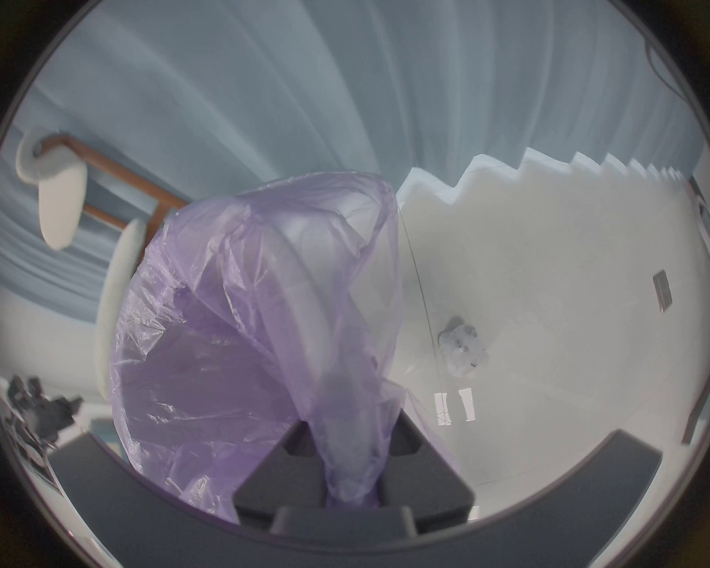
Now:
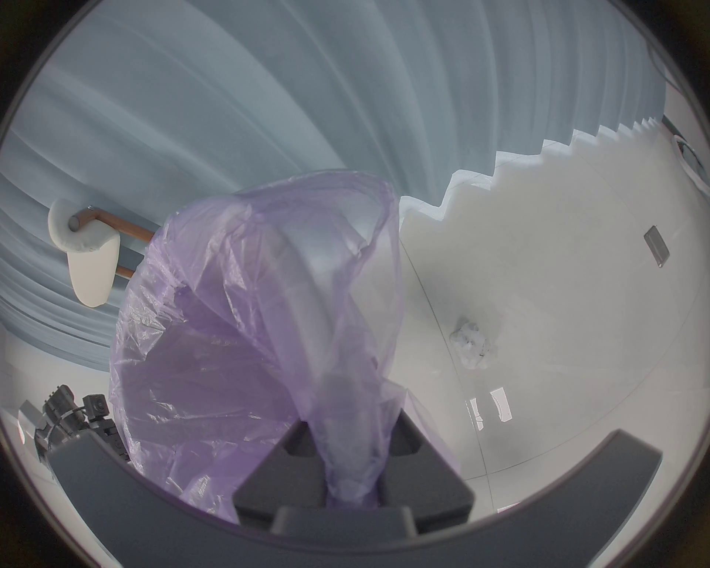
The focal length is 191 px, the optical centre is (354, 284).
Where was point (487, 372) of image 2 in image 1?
[473, 382]
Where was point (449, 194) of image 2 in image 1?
[465, 177]
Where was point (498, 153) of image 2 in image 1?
[528, 150]
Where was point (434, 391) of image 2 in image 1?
[410, 393]
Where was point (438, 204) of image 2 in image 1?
[453, 185]
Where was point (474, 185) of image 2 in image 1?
[494, 175]
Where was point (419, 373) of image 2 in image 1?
[397, 370]
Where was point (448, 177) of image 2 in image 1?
[469, 158]
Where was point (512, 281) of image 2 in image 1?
[519, 287]
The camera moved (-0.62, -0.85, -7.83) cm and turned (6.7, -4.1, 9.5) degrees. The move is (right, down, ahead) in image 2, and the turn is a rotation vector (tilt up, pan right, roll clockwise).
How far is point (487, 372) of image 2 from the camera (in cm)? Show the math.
In image 1: (473, 382)
Lens distortion: too large to triangulate
Depth ≈ 37.4 cm
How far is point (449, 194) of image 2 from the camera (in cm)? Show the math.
In image 1: (465, 177)
Lens distortion: too large to triangulate
Depth ≈ 55.5 cm
